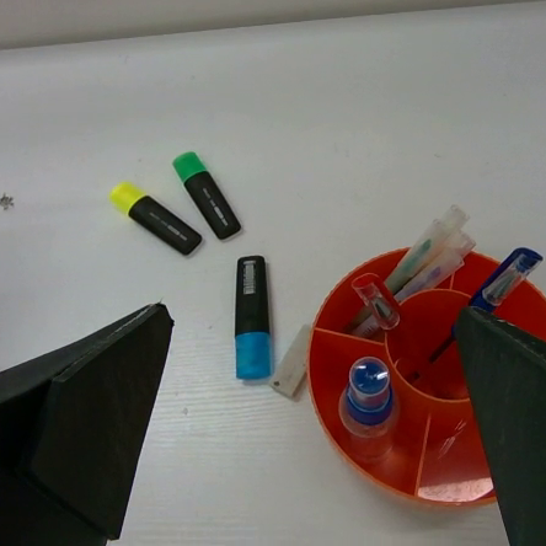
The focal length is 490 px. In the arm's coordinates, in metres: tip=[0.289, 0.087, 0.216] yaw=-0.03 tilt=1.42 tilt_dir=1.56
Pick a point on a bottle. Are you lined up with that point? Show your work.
Bottle: pixel (367, 407)
Where the gripper would land, going straight down: (335, 423)
Error right in the image: about 0.017 m
Error up in the image: about -0.002 m
Image right, in the arm's axes = (cos(yaw), sin(yaw)) = (cos(-0.03), sin(-0.03)) = (1.000, -0.030)
Image up, in the arm's axes = (-sin(yaw), cos(yaw)) = (0.030, 1.000)
Move = error right * image right + error up * image up = 0.017 * (1.000, -0.030) + (-0.002) * (0.030, 1.000) = (0.017, -0.003) m
Goal = tip + move = (0.289, 0.087) + (0.017, -0.003) = (0.306, 0.084) m
Length of the move = sqrt(0.017^2 + (-0.003)^2) = 0.017 m
Lined up (within 0.02 m)? 0.017 < 0.02, so yes
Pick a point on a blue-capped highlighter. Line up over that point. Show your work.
Blue-capped highlighter: pixel (252, 309)
Where the gripper would land, going straight down: (335, 423)
Error right in the image: about -0.067 m
Error up in the image: about 0.102 m
Image right, in the arm's axes = (cos(yaw), sin(yaw)) = (cos(-0.03), sin(-0.03)) = (1.000, -0.030)
Image up, in the arm's axes = (-sin(yaw), cos(yaw)) = (0.030, 1.000)
Move = error right * image right + error up * image up = -0.067 * (1.000, -0.030) + 0.102 * (0.030, 1.000) = (-0.064, 0.104) m
Goal = tip + move = (0.289, 0.087) + (-0.064, 0.104) = (0.225, 0.191) m
Length of the move = sqrt((-0.064)^2 + 0.104^2) = 0.122 m
Lined up before the move (within 0.02 m)? 0.122 >= 0.02, so no
